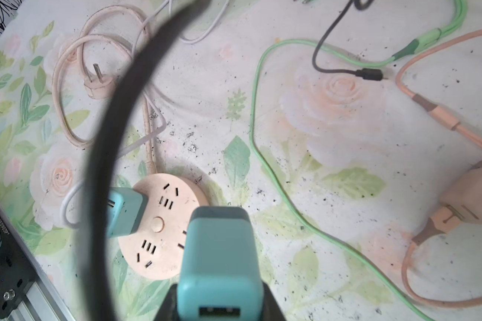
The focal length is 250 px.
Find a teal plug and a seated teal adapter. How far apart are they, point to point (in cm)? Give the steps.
Teal plug: pixel (127, 202), depth ~ 23.4 cm
Seated teal adapter: pixel (219, 290), depth ~ 7.2 cm
Offset across the image ~ 8.6 cm
Depth offset = 23.4 - 7.2 = 16.2 cm
Straight-line distance = sqrt(offset across the image**2 + depth offset**2) = sqrt(8.6**2 + 16.2**2) = 18.3 cm
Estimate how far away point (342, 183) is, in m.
0.239
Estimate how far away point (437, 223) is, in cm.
20.0
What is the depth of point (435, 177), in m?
0.217
